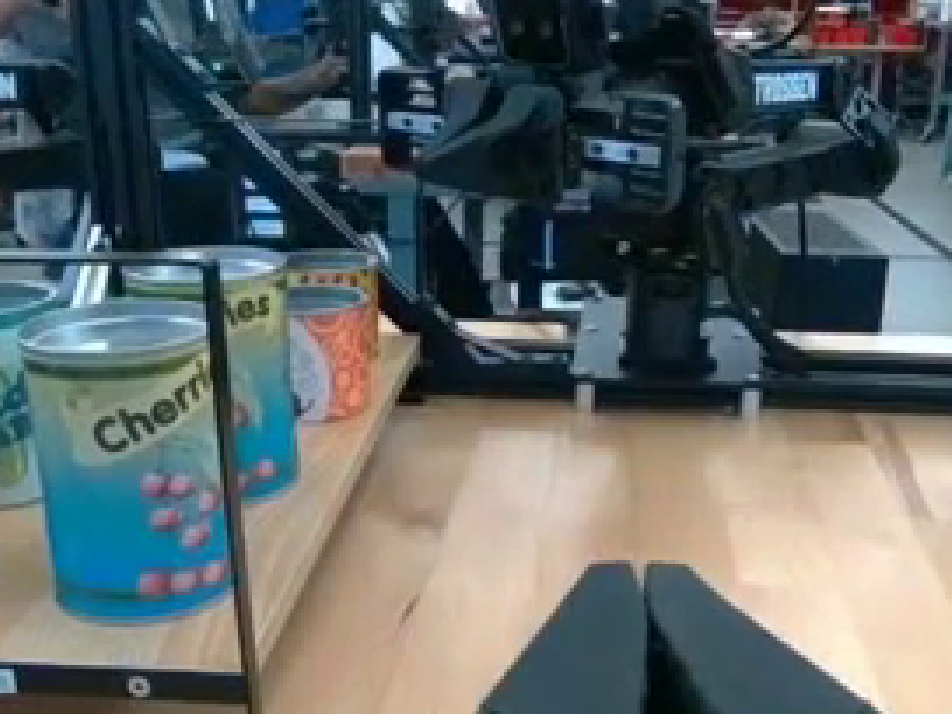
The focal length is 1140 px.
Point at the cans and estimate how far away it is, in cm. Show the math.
Position in the image: (131, 463)
Endpoints: (38, 463), (219, 438)
Span in the image = √((219 − 38)² + (463 − 438)²) = 183 px
Real span ≈ 5.9 cm
Distance = focal length × real span / span in the image = 1140 × 5.9 / 183 = 36.8 cm
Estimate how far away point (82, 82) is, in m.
0.706
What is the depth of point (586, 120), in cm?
57.7
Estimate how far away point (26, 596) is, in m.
0.413
